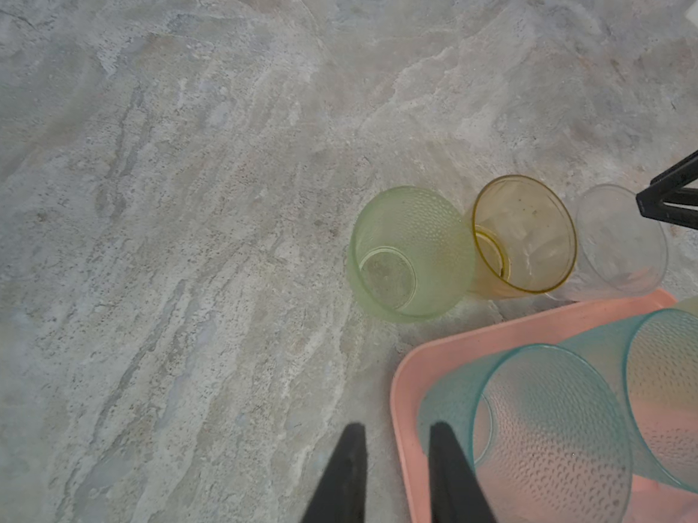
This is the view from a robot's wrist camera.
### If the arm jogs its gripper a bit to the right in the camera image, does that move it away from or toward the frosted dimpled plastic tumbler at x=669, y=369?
Toward

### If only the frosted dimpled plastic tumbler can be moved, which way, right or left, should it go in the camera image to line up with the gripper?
Left

